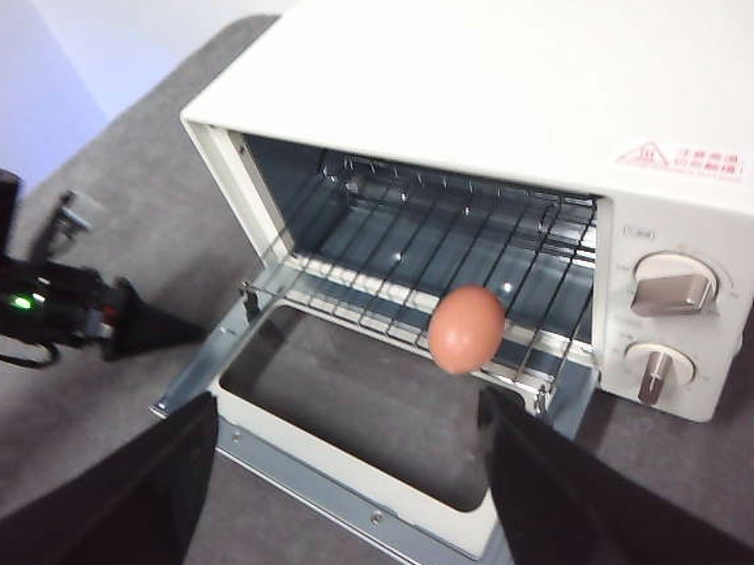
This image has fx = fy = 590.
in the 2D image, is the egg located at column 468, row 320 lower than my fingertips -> no
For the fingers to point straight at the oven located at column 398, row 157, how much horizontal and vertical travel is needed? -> right 1.1 inches, up 0.4 inches
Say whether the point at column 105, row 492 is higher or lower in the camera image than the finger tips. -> lower
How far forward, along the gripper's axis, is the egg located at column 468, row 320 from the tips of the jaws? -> 9.1 inches
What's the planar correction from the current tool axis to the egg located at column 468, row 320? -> right 3.0 inches, down 3.7 inches
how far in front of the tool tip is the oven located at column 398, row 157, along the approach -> 8.7 inches
